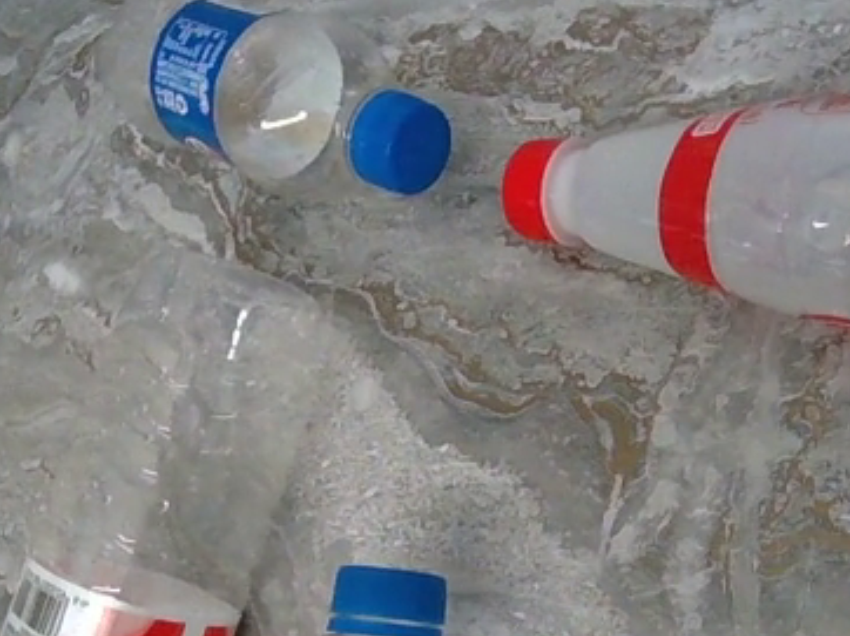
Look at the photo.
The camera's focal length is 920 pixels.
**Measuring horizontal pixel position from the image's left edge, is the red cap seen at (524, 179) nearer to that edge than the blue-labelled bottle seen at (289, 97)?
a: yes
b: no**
b

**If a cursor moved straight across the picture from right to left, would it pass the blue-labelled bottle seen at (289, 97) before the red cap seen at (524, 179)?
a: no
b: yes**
a

